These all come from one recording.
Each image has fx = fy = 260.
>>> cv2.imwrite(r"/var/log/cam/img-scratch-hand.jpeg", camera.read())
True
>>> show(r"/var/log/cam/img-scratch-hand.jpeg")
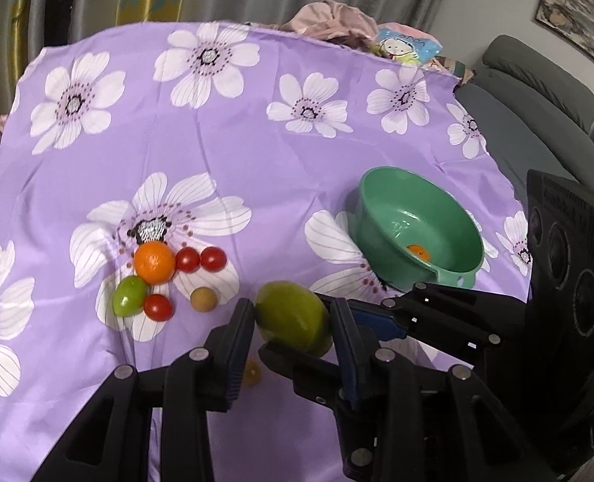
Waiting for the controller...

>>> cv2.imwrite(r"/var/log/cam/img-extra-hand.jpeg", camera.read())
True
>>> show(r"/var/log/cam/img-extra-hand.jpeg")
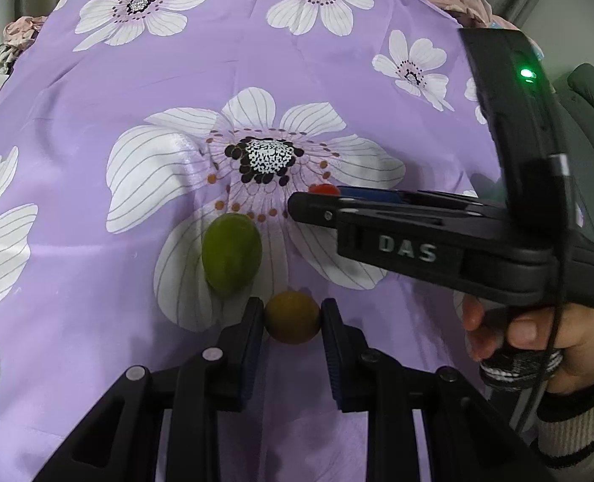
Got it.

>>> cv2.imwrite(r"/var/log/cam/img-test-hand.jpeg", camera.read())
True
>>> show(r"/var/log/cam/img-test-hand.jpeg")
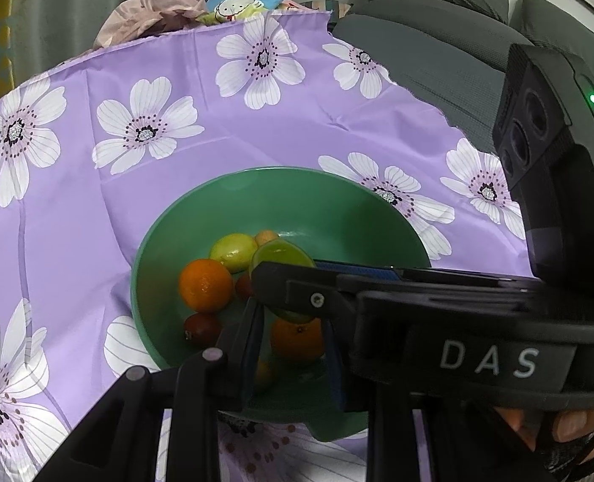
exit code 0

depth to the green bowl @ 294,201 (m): 0.24
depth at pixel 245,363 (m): 0.08
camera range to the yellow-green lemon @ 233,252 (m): 0.22
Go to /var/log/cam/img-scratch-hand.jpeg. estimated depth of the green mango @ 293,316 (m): 0.14
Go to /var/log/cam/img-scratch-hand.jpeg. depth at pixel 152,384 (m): 0.07
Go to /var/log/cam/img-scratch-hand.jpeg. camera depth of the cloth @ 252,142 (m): 0.45
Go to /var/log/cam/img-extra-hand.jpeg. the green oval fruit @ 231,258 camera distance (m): 0.12
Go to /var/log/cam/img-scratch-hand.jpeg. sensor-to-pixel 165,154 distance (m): 0.37
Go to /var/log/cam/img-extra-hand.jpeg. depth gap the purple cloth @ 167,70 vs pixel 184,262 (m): 0.11
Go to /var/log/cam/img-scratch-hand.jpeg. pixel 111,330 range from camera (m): 0.17
